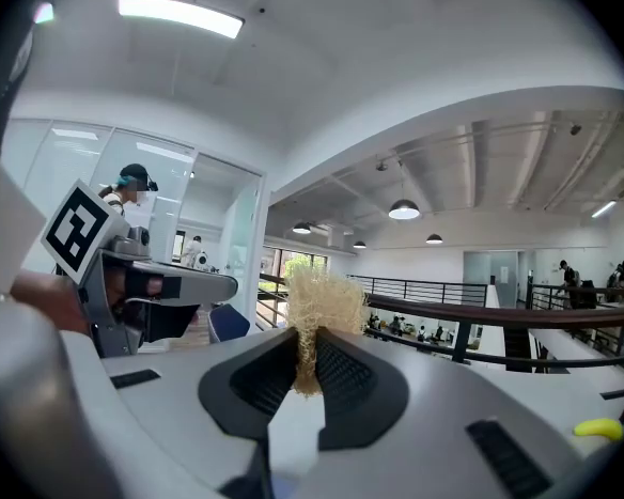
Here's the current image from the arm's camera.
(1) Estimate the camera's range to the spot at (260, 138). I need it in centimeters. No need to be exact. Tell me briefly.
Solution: In camera coordinates, the spot at (260, 138) has a depth of 213 cm.
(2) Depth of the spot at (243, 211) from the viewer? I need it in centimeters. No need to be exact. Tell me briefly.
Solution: The spot at (243, 211) appears at a camera distance of 245 cm.
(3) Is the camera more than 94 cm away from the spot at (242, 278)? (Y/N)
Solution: Y.
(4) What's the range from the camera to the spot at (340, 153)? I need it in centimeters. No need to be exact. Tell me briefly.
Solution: From where the picture was taken, the spot at (340, 153) is about 136 cm away.
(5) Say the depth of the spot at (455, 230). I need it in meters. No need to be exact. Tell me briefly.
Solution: The distance between the lens and the spot at (455, 230) is 4.63 m.
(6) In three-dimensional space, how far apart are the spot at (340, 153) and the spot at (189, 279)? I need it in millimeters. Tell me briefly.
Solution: Taking depth into account, the spot at (340, 153) and the spot at (189, 279) are 1585 mm apart.
